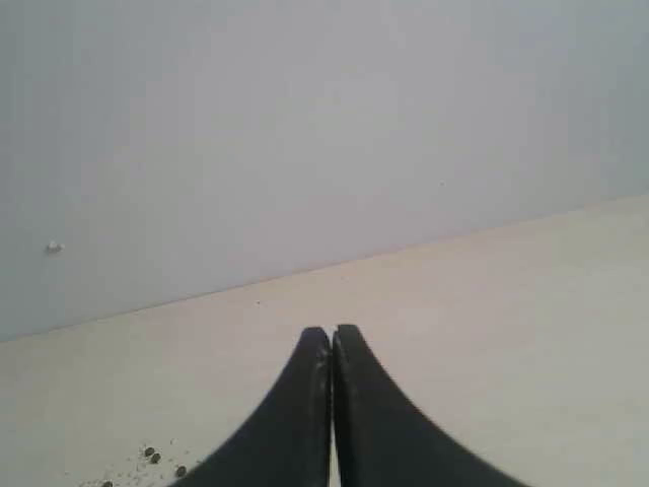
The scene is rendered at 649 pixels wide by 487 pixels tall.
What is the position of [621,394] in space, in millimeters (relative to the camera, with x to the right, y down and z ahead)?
(220, 126, 373)

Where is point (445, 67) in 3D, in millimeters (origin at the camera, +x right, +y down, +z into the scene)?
(146, -187, 598)

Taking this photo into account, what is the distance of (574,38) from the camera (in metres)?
0.582

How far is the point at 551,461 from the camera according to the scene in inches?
13.30

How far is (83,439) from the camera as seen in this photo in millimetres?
480

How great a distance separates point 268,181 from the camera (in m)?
0.659

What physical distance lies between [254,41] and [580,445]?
1.679 feet

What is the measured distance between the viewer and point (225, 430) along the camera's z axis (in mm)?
440

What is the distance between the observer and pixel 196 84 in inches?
24.18

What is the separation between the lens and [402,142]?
2.080ft

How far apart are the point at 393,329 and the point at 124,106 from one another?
0.425 metres

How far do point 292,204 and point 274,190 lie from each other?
0.102ft

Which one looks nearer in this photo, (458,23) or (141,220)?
(458,23)

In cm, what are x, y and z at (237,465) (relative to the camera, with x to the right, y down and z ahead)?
(-1.1, 3.2, 6.6)

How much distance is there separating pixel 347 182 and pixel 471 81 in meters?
0.193

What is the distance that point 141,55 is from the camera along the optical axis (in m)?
0.602

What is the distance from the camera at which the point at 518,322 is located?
47.8 cm

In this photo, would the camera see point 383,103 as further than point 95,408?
Yes

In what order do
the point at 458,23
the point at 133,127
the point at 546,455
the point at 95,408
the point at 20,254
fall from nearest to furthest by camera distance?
the point at 546,455 → the point at 95,408 → the point at 458,23 → the point at 133,127 → the point at 20,254

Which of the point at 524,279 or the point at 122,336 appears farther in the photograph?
the point at 122,336

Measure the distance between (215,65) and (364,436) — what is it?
591 mm

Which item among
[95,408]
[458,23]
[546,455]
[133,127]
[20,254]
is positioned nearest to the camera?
[546,455]

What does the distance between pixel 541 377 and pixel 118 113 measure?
1.818 ft
